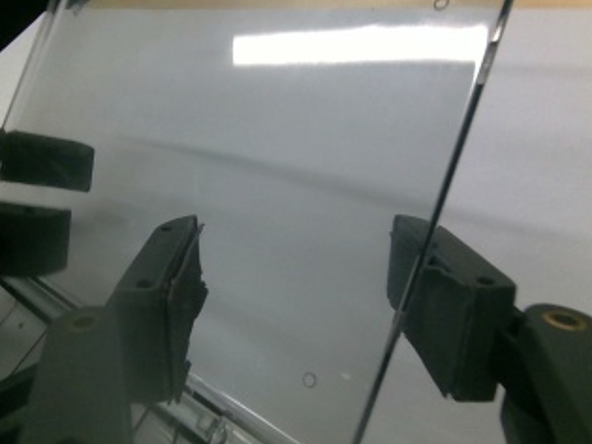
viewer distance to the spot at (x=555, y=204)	150mm.
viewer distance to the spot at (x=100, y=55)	325mm.
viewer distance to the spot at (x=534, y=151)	165mm.
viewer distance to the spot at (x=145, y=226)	198mm.
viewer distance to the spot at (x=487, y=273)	72mm.
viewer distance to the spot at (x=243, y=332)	152mm.
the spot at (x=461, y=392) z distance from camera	74mm.
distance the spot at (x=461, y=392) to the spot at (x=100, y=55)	358mm.
